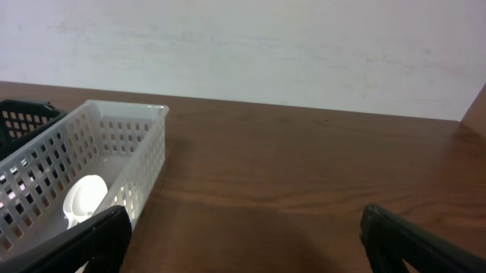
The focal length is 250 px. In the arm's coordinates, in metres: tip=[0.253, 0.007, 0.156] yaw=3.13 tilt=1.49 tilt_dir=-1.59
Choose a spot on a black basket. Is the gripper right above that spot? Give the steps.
Black basket: pixel (27, 117)
Going straight down, the gripper lands: below the image
Offset right in the image ~ -0.302 m
Offset up in the image ~ 0.250 m
Image right, in the arm's axes = (cos(yaw), sin(yaw)) = (cos(3.13), sin(3.13)) = (-1.000, 0.012)
Image up, in the arm's axes = (-sin(yaw), cos(yaw)) = (-0.012, -1.000)
Move = offset right * image right + offset up * image up = -0.302 * (-1.000, 0.012) + 0.250 * (-0.012, -1.000) = (0.299, -0.254) m
Target = tip + move = (0.253, 0.007) + (0.299, -0.254) = (0.552, -0.247) m
Length of the move = sqrt(0.299**2 + (-0.254)**2) = 0.392 m
Lined up (within 0.02 m)? 0.392 >= 0.02, so no
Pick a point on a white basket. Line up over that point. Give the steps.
White basket: pixel (105, 142)
Going straight down, the gripper lands: below the image
Offset right in the image ~ -0.207 m
Offset up in the image ~ 0.263 m
Image right, in the arm's axes = (cos(yaw), sin(yaw)) = (cos(3.13), sin(3.13)) = (-1.000, 0.012)
Image up, in the arm's axes = (-sin(yaw), cos(yaw)) = (-0.012, -1.000)
Move = offset right * image right + offset up * image up = -0.207 * (-1.000, 0.012) + 0.263 * (-0.012, -1.000) = (0.204, -0.265) m
Target = tip + move = (0.253, 0.007) + (0.204, -0.265) = (0.457, -0.258) m
Length of the move = sqrt(0.204**2 + (-0.265)**2) = 0.334 m
Lined up already (within 0.02 m)? 0.334 >= 0.02, so no
